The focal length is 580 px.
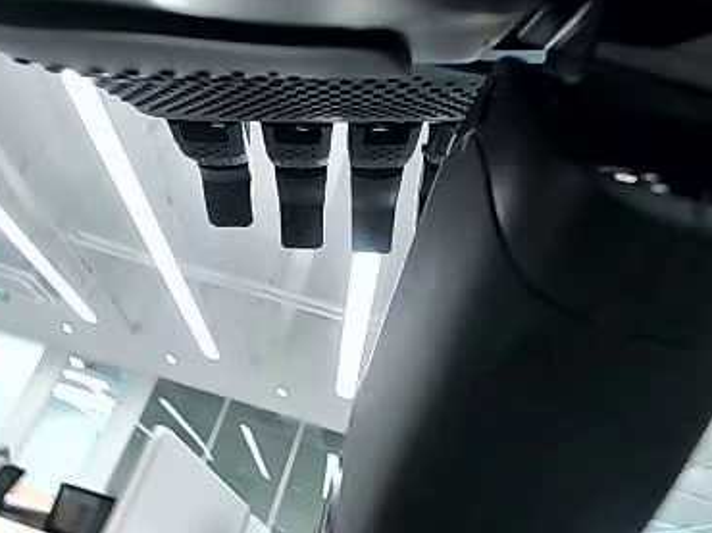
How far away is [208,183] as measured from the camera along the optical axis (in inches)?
6.10

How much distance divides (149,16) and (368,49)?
0.024 metres

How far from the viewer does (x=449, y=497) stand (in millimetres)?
73

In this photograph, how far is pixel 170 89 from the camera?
86 mm

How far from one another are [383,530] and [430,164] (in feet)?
0.243

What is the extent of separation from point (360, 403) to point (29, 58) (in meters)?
0.062

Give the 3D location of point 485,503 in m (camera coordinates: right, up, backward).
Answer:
(0.015, -0.028, -0.072)

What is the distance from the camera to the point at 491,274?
0.063 metres

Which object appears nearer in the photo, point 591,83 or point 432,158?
point 591,83

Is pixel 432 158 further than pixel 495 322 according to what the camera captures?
Yes

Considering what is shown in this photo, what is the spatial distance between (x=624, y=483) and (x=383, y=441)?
0.093 feet

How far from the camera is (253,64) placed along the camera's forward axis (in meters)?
0.068

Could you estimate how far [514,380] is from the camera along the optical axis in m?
0.066

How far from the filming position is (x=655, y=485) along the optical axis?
69 mm

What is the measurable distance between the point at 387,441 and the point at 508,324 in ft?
0.081

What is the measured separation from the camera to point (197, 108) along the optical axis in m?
0.095

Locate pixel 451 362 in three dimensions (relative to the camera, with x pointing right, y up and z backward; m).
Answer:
(0.011, -0.011, -0.069)

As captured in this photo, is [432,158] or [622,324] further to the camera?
[432,158]

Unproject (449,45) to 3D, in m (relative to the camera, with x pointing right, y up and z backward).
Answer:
(0.010, 0.025, -0.063)

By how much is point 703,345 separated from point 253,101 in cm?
6.8

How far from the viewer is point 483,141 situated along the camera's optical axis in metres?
0.063
